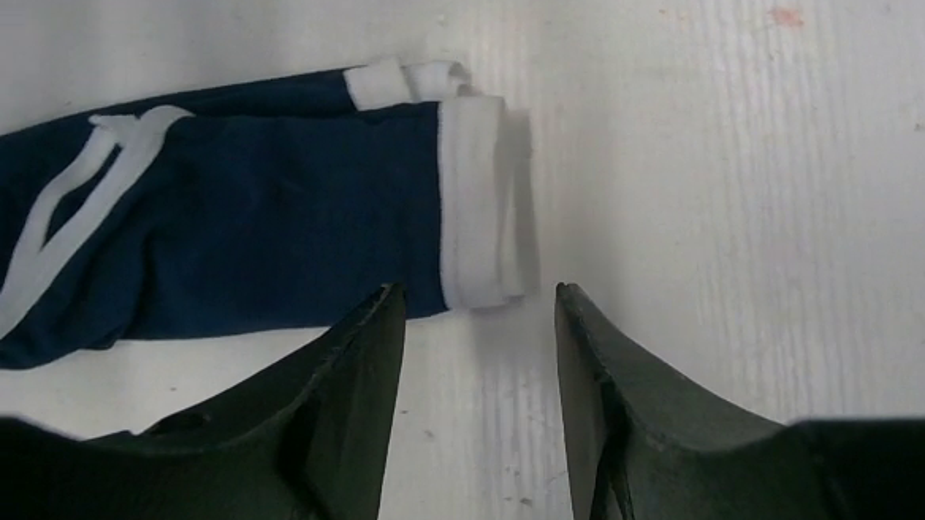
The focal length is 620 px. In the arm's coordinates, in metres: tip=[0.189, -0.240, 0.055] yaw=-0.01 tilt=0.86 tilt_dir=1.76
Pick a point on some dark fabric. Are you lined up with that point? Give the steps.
Dark fabric: at (279, 205)
Going straight down, the gripper lands at: (518, 270)
Offset right in the image ≈ -0.070 m
Offset up in the image ≈ 0.019 m
Image right, in the arm's axes = (cos(yaw), sin(yaw)) = (cos(-0.01), sin(-0.01)) = (1.000, -0.010)
Image up, in the arm's axes = (-sin(yaw), cos(yaw)) = (0.010, 1.000)
Move = offset right * image right + offset up * image up = -0.070 * (1.000, -0.010) + 0.019 * (0.010, 1.000) = (-0.070, 0.020) m
New position = tip + move = (0.189, -0.240) + (-0.070, 0.020) = (0.119, -0.220) m
Length of the move = sqrt((-0.070)^2 + 0.020^2) = 0.073 m
Lined up (within 0.02 m)? 0.073 >= 0.02, so no
